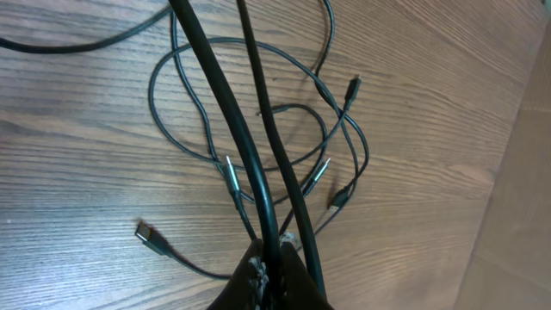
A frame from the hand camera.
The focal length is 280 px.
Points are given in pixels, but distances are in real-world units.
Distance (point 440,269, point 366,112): 48.6 cm.
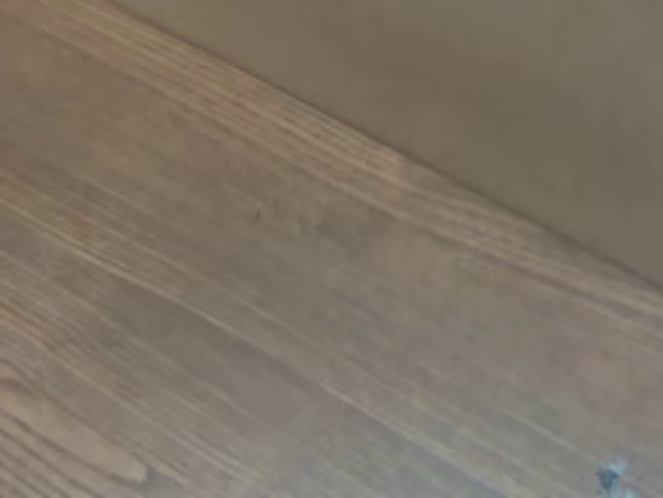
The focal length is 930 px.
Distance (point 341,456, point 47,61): 31.1 cm.
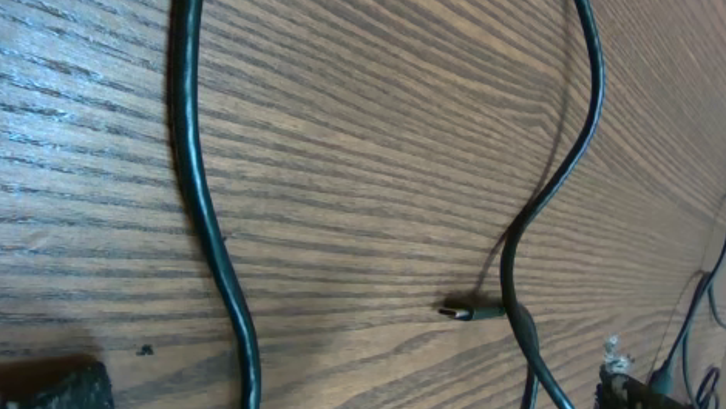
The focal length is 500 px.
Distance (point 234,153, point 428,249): 7.7 cm.
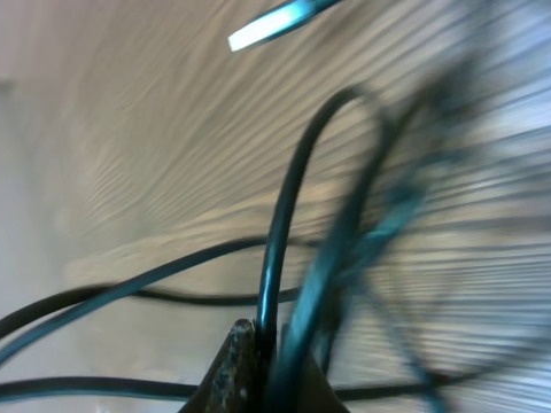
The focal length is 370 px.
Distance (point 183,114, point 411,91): 19.1 cm.
